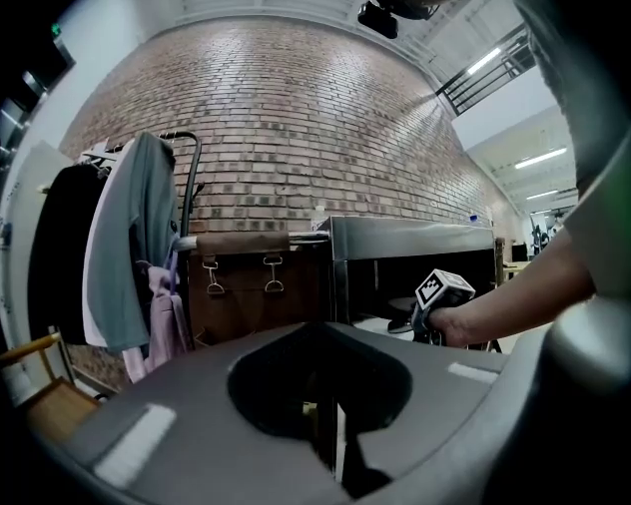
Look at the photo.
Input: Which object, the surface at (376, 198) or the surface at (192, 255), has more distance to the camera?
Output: surface at (376, 198)
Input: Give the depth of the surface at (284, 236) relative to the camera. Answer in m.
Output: 0.237
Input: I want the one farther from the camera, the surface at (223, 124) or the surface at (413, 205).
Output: surface at (413, 205)
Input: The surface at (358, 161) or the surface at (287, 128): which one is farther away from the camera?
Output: surface at (358, 161)
